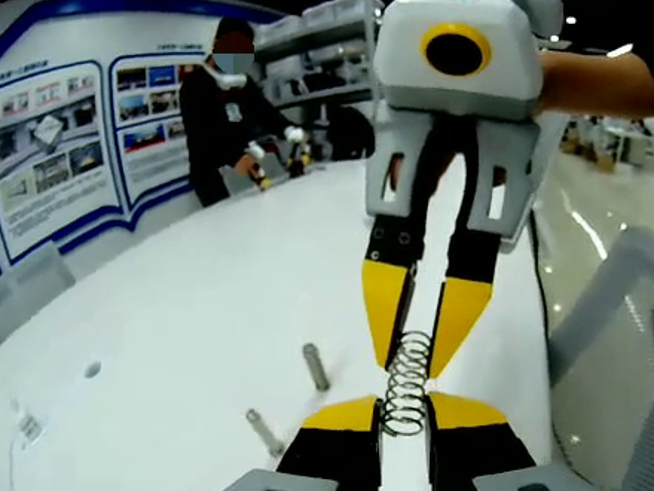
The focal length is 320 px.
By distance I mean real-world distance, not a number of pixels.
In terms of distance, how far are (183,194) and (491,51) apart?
264.9cm

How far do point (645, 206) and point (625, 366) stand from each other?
335.3 cm

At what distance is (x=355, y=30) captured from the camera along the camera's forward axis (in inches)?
84.12

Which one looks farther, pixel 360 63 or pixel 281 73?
pixel 281 73

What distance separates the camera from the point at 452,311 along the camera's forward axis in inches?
4.72

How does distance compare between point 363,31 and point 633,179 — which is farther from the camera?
point 633,179

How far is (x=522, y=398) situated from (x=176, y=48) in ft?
9.613

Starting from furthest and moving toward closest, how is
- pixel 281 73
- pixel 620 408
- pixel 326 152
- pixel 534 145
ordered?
pixel 281 73 → pixel 326 152 → pixel 620 408 → pixel 534 145

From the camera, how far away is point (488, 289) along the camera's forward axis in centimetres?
11.6

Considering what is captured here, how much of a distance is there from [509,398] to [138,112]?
258.2cm

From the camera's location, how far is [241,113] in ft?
4.938

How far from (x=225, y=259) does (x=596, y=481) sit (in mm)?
734

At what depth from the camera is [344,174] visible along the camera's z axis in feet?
4.541

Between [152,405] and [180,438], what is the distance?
7.7cm

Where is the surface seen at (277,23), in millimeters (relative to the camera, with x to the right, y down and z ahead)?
(-552, -1943, 2278)

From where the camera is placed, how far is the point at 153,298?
582 millimetres

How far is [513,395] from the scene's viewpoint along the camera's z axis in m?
0.232

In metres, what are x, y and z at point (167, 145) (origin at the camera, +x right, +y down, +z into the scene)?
(-1.303, -0.771, 2.188)

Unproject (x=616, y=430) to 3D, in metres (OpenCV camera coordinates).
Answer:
(0.225, 0.158, 0.140)

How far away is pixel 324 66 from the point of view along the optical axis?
11.178 feet

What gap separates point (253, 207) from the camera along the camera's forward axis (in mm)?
1100

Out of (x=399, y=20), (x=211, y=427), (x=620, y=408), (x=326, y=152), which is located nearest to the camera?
(x=399, y=20)

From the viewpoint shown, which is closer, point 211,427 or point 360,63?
point 211,427
